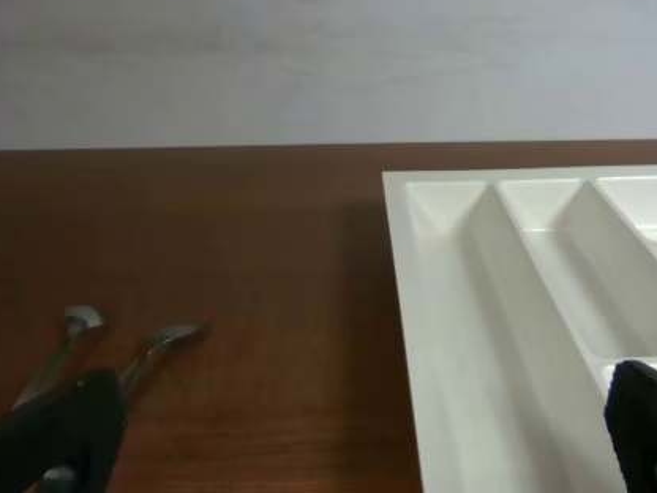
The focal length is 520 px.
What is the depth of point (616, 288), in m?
0.373
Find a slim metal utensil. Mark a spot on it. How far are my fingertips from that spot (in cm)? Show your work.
Where the fingertips would meet: at (364, 391), depth ≈ 9.5 cm
Slim metal utensil: at (86, 318), depth ≈ 35.4 cm
Forward = object depth - fingertip depth = 35.4 - 9.5 = 25.9 cm
Right of the fingertips ≈ -19.6 cm
Down from the fingertips ≈ 4.2 cm
Total distance = √(forward² + right² + down²) = √(25.9² + (-19.6)² + 4.2²) = 32.8 cm
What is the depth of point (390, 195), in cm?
41.8
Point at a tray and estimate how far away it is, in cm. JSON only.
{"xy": [555, 250], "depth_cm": 43.1}
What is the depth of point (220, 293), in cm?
38.3
